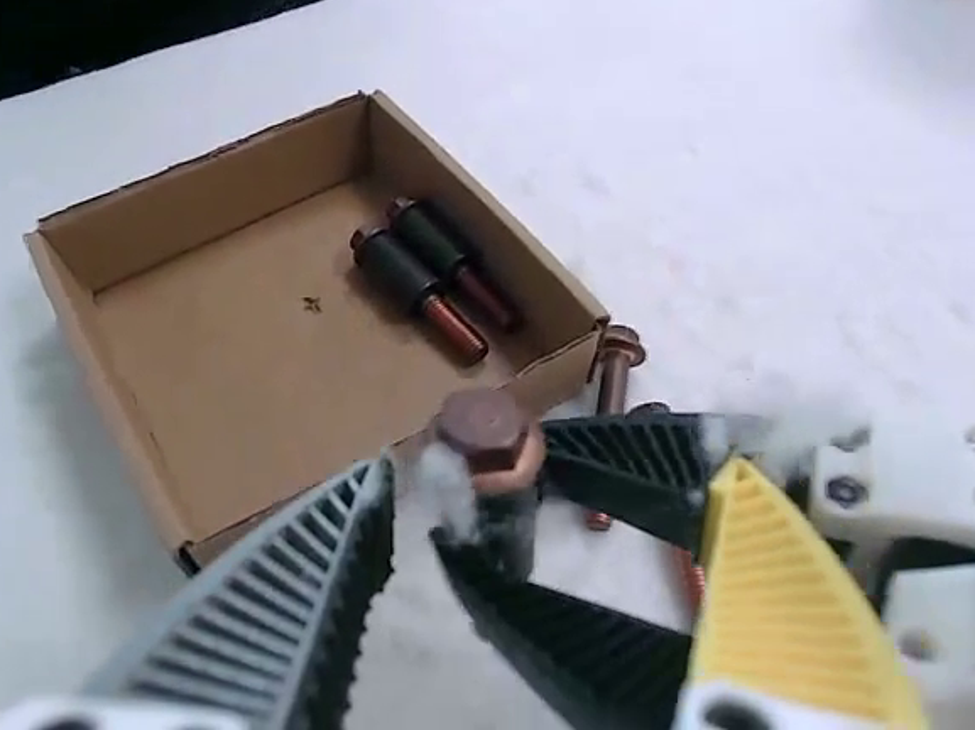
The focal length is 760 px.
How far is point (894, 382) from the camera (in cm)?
27.1
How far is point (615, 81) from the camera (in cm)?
37.5
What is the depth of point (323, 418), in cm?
27.7
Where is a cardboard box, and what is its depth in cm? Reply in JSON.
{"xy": [249, 367], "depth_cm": 29.2}
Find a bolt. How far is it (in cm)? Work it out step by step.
Pixel: (379, 256)
Opposite edges: (405, 310), (436, 277)
Size in pixels = sqrt((436 - 405)^2 + (310 - 277)^2) = 45 px
True size ≈ 1.8 cm
Distance = focal length * true size / size in pixels = 760 * 1.8 / 45 = 30.4 cm
